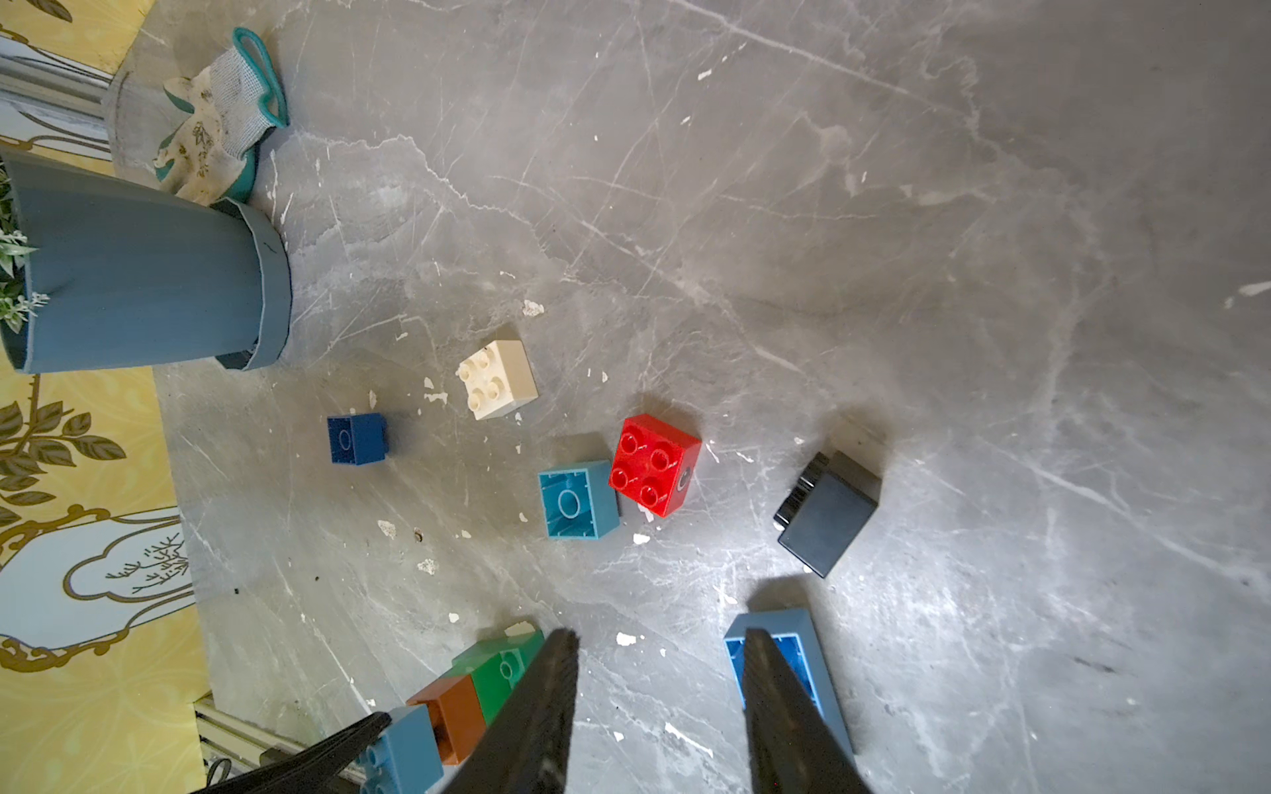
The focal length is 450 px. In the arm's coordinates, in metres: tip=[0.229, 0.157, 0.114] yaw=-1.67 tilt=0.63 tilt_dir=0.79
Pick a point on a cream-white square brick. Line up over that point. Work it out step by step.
Cream-white square brick: at (496, 376)
Where the gripper would land: (780, 507)
Error right in the image ≈ -0.145 m
Error up in the image ≈ 0.049 m
Image right, in the arm's axes = (cos(yaw), sin(yaw)) = (cos(-1.67), sin(-1.67)) = (-0.099, -0.995)
Image up, in the arm's axes = (-sin(yaw), cos(yaw)) = (0.995, -0.099)
Move = error right × image right + error up × image up = -0.145 × (-0.099, -0.995) + 0.049 × (0.995, -0.099) = (0.063, 0.139) m
New position = tip + move = (0.229, 0.157) + (0.063, 0.139) = (0.292, 0.296) m
Distance to move = √(0.063² + 0.139²) = 0.153 m
Lined up already (within 0.02 m)? 0.153 ≥ 0.02, so no
